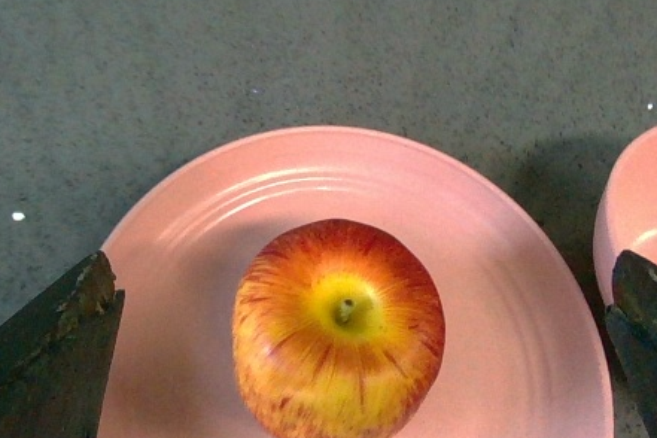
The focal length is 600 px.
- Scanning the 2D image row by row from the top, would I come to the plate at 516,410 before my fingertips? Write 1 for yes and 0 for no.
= 0
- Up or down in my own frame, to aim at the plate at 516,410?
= down
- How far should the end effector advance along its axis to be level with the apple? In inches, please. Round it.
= 2
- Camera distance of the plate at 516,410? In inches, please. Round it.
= 9
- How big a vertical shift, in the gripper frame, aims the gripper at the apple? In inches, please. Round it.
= down: 3
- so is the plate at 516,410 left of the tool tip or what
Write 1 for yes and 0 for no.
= 0
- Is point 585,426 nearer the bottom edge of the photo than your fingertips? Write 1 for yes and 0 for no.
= 1
